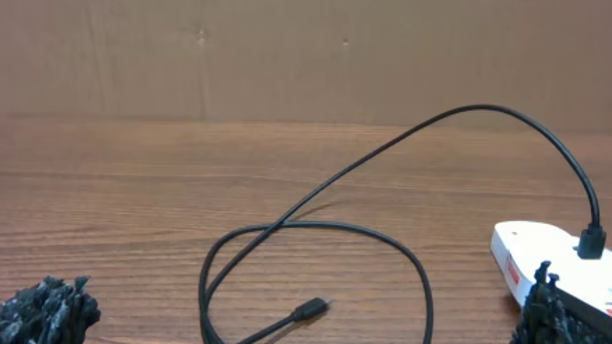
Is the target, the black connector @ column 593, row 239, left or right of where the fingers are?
right
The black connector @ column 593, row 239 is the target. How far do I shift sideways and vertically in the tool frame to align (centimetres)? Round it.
right 18 centimeters, then down 11 centimeters
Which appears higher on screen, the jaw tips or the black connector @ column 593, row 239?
the black connector @ column 593, row 239
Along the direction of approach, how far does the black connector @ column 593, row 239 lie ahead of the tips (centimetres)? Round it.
17 centimeters
